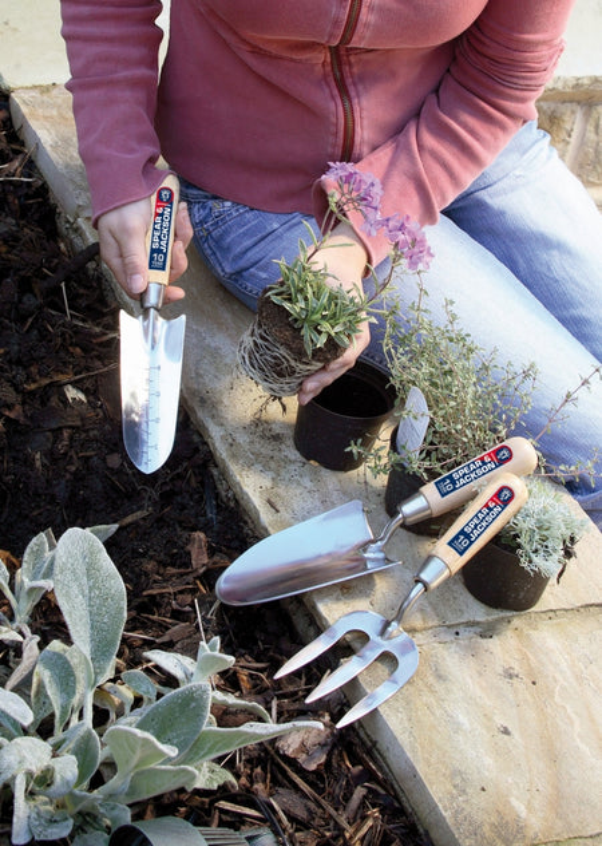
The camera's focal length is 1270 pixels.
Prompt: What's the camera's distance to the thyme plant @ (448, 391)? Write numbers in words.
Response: one thousand seventy-three millimetres

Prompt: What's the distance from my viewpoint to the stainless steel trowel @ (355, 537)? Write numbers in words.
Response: one thousand fifty-two millimetres

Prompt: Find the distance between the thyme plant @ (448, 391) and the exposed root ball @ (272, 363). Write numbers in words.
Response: one hundred fifty-one millimetres

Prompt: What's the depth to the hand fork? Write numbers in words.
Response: nine hundred ninety-two millimetres

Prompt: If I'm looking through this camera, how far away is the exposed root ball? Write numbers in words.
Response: one thousand seventy-one millimetres

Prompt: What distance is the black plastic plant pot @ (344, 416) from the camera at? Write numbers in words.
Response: one thousand ninety millimetres

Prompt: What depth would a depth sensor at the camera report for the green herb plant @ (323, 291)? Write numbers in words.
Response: one thousand thirty millimetres

